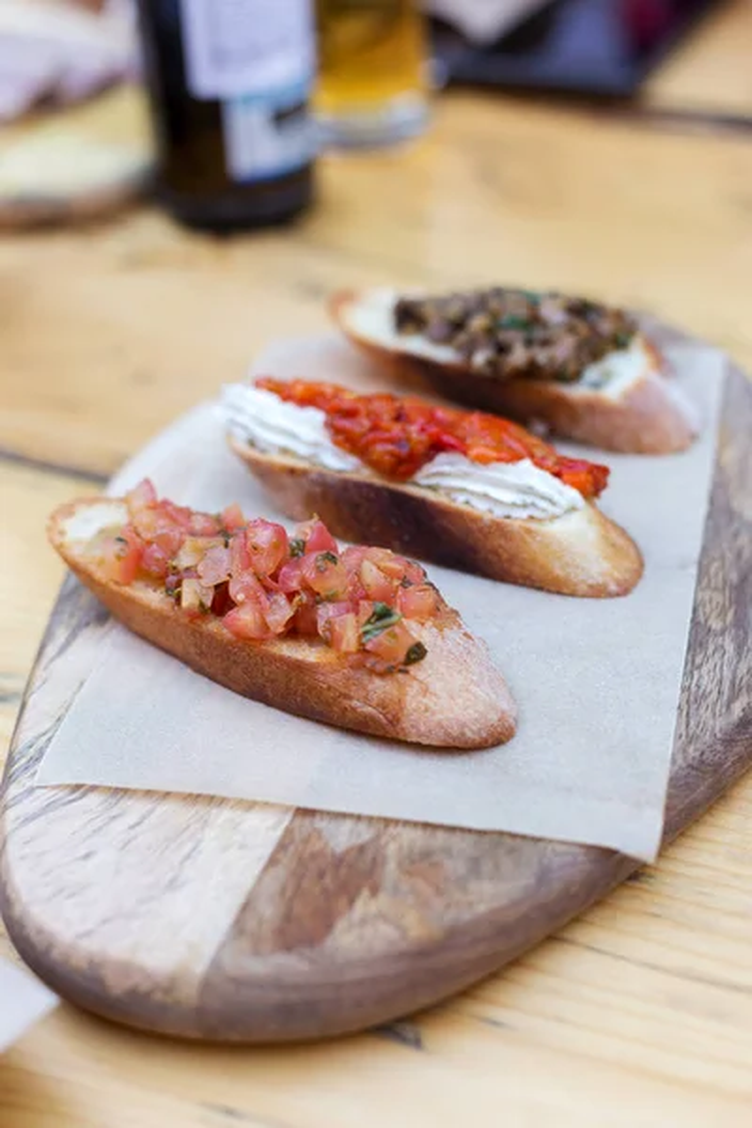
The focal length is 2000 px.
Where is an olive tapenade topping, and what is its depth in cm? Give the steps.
Position in the image: (519, 331)
Edges: (395, 318), (630, 341)
Size in the image = sqrt((630 - 395)**2 + (341 - 318)**2) = 236 px
Physical size ~ 7.6 cm
Depth = focal length * physical size / size in the image = 2000 * 7.6 / 236 = 64.4 cm
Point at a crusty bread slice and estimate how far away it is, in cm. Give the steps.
Position in the image: (307, 664)
Edges: (51, 540), (514, 732)
Size in the image = sqrt((514 - 51)**2 + (732 - 540)**2) = 501 px
Physical size ~ 12.8 cm
Depth = focal length * physical size / size in the image = 2000 * 12.8 / 501 = 51.1 cm
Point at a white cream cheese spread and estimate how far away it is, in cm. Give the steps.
Position in the image: (437, 474)
Edges: (222, 410), (583, 504)
Size in the image = sqrt((583 - 222)**2 + (504 - 410)**2) = 373 px
Physical size ~ 10.8 cm
Depth = focal length * physical size / size in the image = 2000 * 10.8 / 373 = 57.9 cm
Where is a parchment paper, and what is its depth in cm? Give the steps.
Position in the image: (529, 638)
Edges: (66, 717), (687, 632)
Size in the image = sqrt((687 - 66)**2 + (717 - 632)**2) = 627 px
Physical size ~ 16.0 cm
Depth = focal length * physical size / size in the image = 2000 * 16.0 / 627 = 51.0 cm
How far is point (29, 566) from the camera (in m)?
0.611
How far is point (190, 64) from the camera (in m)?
0.786
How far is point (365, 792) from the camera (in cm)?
48.8
